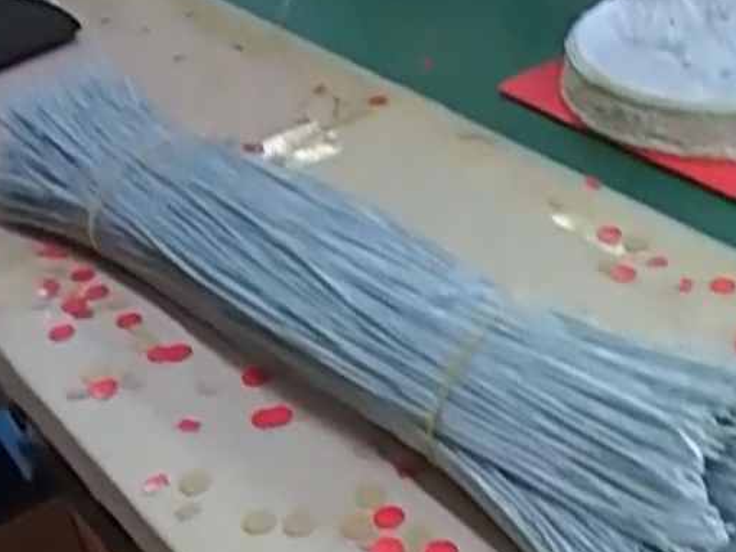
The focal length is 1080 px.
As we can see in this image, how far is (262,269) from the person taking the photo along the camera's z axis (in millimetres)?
514

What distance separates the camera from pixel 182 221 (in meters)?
0.550

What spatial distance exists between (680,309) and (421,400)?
0.609ft

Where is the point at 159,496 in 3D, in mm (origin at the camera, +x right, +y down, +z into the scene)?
(-90, 96, 470)

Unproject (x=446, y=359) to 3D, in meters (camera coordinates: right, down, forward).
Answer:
(0.032, 0.034, 0.436)

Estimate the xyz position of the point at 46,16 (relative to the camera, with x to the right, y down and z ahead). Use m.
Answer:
(-0.271, -0.218, 0.966)

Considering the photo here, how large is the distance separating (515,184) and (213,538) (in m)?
0.304

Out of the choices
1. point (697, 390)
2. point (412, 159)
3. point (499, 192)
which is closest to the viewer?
point (697, 390)

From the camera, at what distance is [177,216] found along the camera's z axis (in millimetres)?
554

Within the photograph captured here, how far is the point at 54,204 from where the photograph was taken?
0.634m

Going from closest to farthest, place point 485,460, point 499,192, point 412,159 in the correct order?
point 485,460, point 499,192, point 412,159

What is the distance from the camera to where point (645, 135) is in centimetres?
68.4

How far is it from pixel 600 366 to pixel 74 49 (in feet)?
2.052

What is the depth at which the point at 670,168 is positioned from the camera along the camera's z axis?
690mm

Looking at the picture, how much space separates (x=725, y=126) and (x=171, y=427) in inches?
15.19

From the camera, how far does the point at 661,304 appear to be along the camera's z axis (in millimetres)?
560

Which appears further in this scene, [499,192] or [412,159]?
[412,159]

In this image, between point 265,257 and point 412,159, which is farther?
point 412,159

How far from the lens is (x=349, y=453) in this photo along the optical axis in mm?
478

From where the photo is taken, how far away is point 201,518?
1.505 ft

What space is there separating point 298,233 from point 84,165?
18.6 centimetres

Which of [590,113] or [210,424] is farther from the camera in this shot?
[590,113]

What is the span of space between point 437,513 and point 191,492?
10.7 cm
